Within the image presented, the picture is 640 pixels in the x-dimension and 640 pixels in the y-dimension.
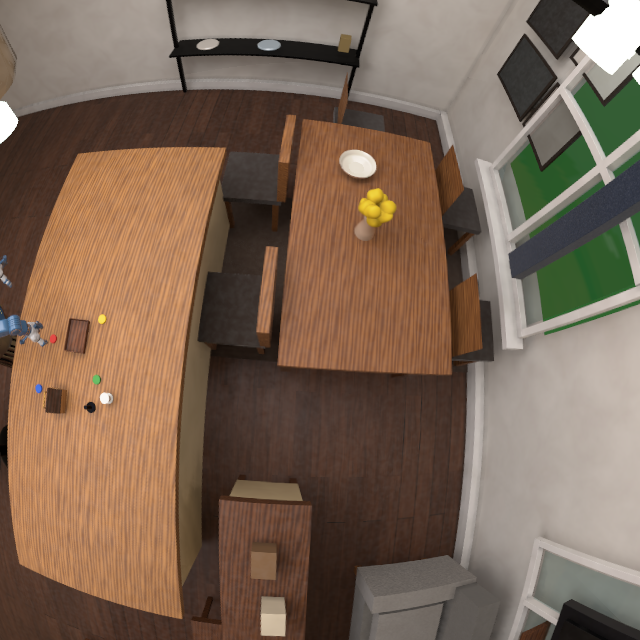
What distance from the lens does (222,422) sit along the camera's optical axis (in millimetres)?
2207

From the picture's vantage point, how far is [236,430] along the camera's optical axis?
2.208m

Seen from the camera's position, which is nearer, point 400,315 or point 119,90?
point 400,315

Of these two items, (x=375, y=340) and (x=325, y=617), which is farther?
(x=325, y=617)

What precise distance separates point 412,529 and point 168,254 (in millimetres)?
2588

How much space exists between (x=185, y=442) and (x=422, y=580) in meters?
1.754

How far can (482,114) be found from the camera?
2438 mm

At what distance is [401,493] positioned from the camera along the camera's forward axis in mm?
2247

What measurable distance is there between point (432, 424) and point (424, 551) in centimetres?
110.9

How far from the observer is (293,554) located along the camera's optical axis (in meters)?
1.367

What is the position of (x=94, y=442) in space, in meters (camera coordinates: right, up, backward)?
(-1.088, -0.591, -1.251)

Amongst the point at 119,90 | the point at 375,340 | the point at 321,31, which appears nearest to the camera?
the point at 375,340

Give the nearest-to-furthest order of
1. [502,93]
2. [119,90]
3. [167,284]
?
[167,284], [502,93], [119,90]

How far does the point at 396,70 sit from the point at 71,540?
460.9cm

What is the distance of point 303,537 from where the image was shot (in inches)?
55.02

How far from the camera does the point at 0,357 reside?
4.308ft

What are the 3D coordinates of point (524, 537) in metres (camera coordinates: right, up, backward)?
(1.360, -1.446, -1.551)

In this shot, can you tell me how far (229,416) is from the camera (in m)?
2.225

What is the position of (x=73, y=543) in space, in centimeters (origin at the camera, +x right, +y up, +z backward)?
(-128.3, -116.3, -108.4)

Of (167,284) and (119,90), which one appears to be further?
(119,90)

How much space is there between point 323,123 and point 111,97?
2981mm

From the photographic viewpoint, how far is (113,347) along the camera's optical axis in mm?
1376

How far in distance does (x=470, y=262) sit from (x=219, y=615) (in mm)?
3683
